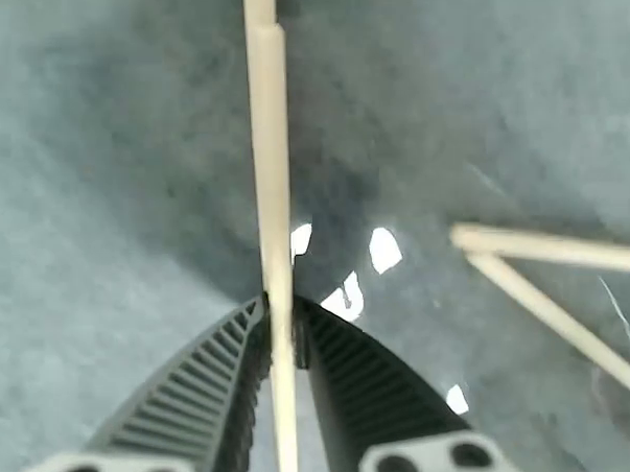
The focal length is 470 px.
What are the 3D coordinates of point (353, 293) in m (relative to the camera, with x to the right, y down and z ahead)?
(0.010, 0.015, 0.121)

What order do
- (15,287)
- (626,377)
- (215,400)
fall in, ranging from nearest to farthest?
(215,400) → (15,287) → (626,377)

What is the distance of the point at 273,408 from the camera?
0.134m

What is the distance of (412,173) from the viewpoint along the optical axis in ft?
0.350

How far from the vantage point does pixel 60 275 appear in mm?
111

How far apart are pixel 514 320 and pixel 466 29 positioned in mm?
77

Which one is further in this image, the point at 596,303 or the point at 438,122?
the point at 596,303

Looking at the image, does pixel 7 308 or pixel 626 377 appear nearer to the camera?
pixel 7 308

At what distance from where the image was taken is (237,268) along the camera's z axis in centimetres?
11.5

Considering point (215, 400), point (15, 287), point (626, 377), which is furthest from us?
point (626, 377)

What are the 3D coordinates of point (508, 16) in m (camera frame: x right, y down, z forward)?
(0.038, -0.043, 0.092)

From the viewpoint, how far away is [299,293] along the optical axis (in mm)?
119

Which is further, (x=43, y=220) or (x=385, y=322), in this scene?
(x=385, y=322)

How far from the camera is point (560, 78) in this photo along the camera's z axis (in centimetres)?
9.9

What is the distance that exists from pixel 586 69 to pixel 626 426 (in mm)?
123

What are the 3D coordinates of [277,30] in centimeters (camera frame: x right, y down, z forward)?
(-0.7, -3.6, 8.4)

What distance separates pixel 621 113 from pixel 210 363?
10.3 cm

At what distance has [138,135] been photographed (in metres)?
0.098

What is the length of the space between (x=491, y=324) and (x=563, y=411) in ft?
0.157

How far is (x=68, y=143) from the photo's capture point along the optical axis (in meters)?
0.097

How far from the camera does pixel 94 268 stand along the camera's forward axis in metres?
0.111

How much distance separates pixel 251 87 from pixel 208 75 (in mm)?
11

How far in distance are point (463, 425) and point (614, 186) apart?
70mm
